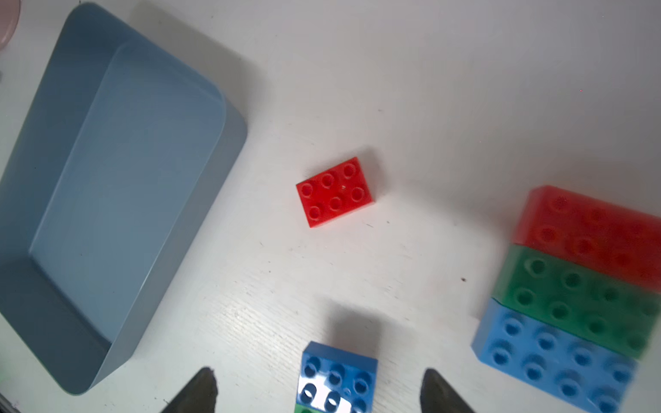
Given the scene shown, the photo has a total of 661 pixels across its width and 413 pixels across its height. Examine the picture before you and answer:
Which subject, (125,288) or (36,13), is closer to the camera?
(125,288)

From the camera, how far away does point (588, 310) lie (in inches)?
5.95

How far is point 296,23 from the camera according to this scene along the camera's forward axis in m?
0.238

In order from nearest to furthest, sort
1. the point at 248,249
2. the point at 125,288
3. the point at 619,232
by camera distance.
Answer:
the point at 619,232 < the point at 248,249 < the point at 125,288

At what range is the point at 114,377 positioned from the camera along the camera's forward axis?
0.259 metres

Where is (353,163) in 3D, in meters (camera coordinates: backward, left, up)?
(-0.206, -0.015, 0.028)

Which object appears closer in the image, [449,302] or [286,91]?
[449,302]

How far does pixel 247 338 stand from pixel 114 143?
0.219 metres

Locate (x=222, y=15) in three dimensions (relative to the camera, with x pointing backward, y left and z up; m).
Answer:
(-0.253, 0.095, 0.155)

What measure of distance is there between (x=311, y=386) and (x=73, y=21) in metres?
0.351

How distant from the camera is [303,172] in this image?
0.753ft

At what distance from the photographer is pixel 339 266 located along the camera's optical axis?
0.219m

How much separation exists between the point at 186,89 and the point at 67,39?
11.8cm

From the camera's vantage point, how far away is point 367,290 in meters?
0.214

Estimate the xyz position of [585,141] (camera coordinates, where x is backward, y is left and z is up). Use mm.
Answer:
(-191, -156, 37)

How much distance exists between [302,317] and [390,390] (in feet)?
0.261

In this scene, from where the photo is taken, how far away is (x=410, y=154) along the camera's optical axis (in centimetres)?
21.3

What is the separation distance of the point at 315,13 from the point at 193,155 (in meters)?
0.149

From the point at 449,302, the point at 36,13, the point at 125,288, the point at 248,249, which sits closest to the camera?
the point at 449,302

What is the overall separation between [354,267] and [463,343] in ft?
0.282

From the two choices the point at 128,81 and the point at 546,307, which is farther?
the point at 128,81

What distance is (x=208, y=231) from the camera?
245 mm

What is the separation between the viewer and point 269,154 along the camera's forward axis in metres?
0.237
